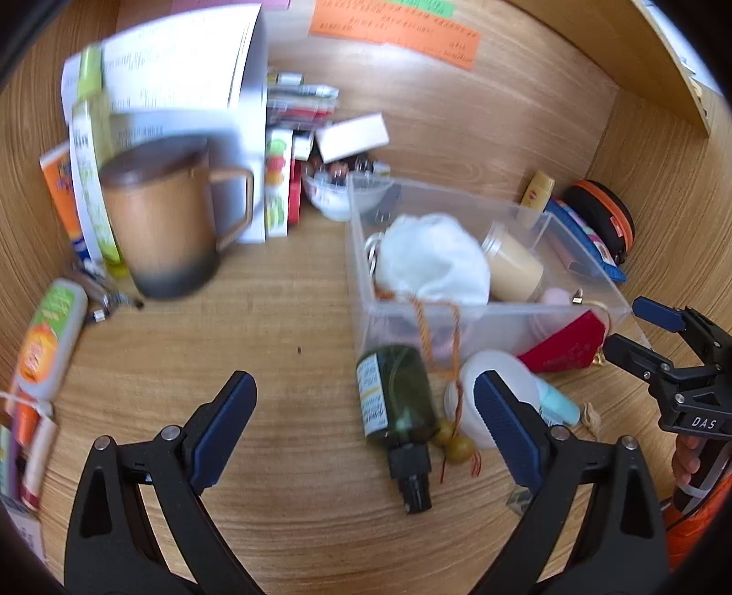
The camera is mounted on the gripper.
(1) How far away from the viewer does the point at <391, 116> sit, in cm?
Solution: 30.6 centimeters
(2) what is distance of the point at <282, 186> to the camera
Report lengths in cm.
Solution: 23.9 centimeters
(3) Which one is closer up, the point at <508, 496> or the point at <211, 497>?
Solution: The point at <211, 497>
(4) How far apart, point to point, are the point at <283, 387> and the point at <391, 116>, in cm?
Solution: 33.0 centimeters
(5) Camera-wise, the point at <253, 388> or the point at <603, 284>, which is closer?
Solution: The point at <253, 388>
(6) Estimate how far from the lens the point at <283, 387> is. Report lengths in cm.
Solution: 16.8 centimeters
